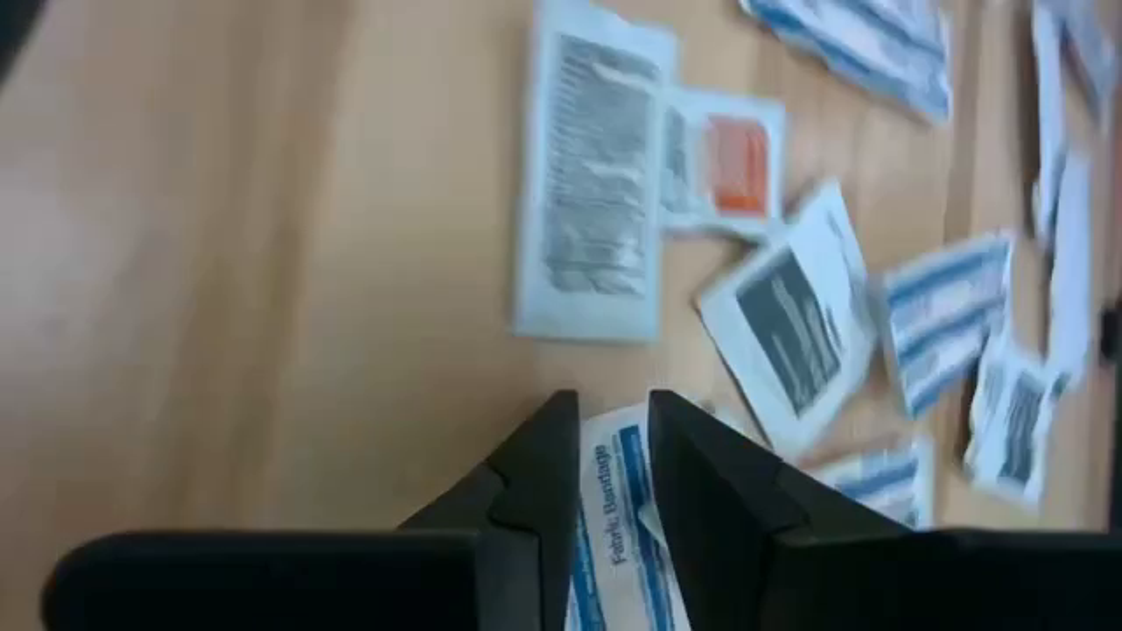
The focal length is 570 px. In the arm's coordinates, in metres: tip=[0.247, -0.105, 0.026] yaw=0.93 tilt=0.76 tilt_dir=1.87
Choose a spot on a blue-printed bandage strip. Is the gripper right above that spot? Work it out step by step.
Blue-printed bandage strip: at (612, 524)
Spot straight below the gripper: (600, 421)
Offset right in the image ≈ 0.006 m
Offset up in the image ≈ -0.021 m
Image right, in the arm's axes = (cos(yaw), sin(yaw)) = (cos(0.93), sin(0.93)) = (0.598, 0.802)
Image up, in the arm's axes = (-sin(yaw), cos(yaw)) = (-0.802, 0.598)
Move = offset right × image right + offset up × image up = 0.006 × (0.598, 0.802) + (-0.021) × (-0.802, 0.598) = (0.020, -0.008) m
Target = tip + move = (0.247, -0.105) + (0.020, -0.008) = (0.267, -0.113) m
Length of the move = √(0.020² + (-0.008)²) = 0.022 m
Lined up (within 0.02 m)? 0.022 ≥ 0.02, so no
